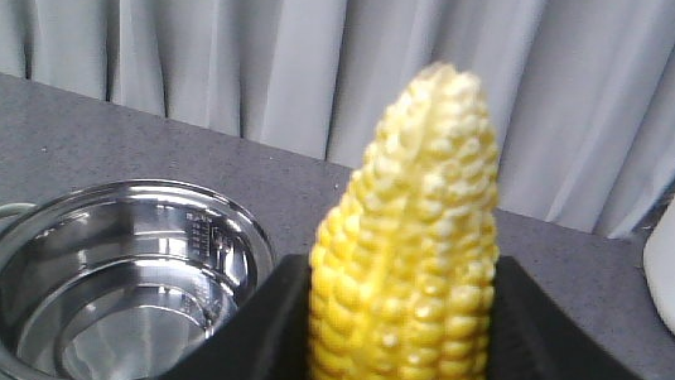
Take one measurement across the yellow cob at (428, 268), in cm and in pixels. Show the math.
True span ≈ 3.2 cm
Edge pixels: (311, 262), (494, 272)
Apparent span = sqrt((494 - 311)^2 + (272 - 262)^2) = 183 px
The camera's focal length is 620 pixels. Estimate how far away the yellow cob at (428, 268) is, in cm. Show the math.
Depth = focal length * true span / apparent span = 620 * 3.2 / 183 = 10.8 cm
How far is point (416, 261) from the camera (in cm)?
10.3
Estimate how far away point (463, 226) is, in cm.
10.5
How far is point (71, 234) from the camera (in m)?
0.578
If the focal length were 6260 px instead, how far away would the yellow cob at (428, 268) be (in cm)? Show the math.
Depth = focal length * true span / apparent span = 6260 * 3.2 / 183 = 109.5 cm
